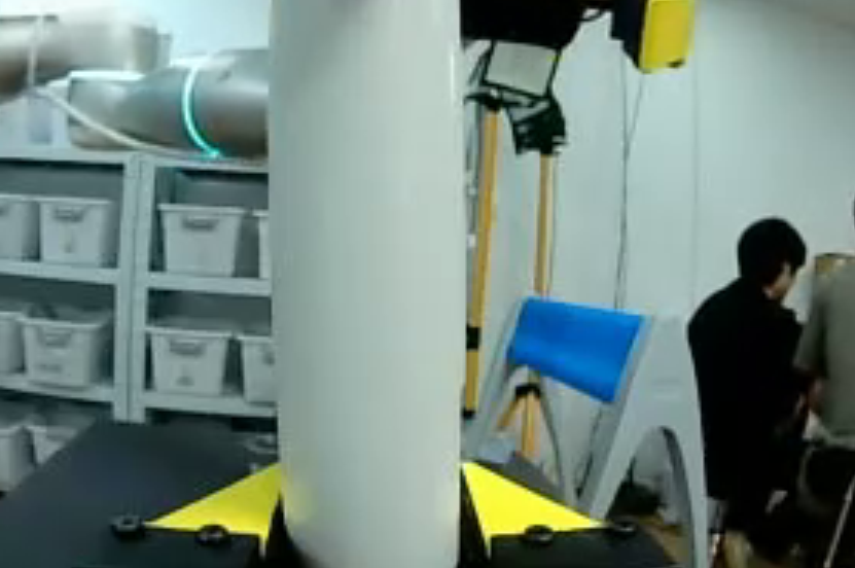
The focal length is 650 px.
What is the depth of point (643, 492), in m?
2.70
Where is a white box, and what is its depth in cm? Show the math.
Pixel: (199, 236)
Endpoints: (165, 237), (239, 243)
Size in the image = sqrt((239 - 165)**2 + (243 - 237)**2) = 74 px
Actual size ~ 25.8 cm
Depth = focal length * actual size / size in the image = 650 * 25.8 / 74 = 226.6 cm
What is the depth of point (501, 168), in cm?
280.0
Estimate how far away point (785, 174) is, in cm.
301.5
